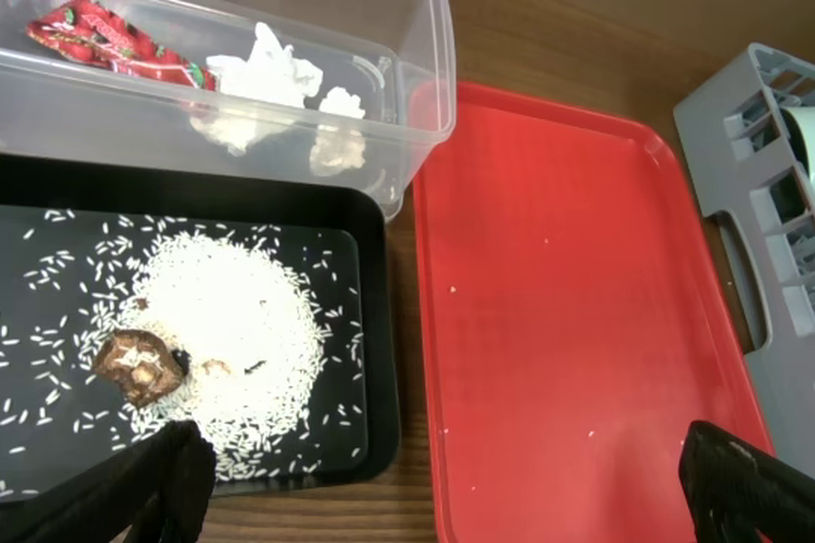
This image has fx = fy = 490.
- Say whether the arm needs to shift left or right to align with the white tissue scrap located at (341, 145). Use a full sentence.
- To reach the white tissue scrap located at (341, 145), the hand has to go left.
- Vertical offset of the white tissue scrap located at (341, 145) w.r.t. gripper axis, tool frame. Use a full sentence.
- According to the wrist camera, the white tissue scrap located at (341, 145) sits relative to the claw's center line at 0.013 metres up.
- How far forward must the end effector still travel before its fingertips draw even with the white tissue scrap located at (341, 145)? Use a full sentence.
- Looking down the gripper's axis, the fingertips are behind the white tissue scrap located at (341, 145) by 0.221 metres.
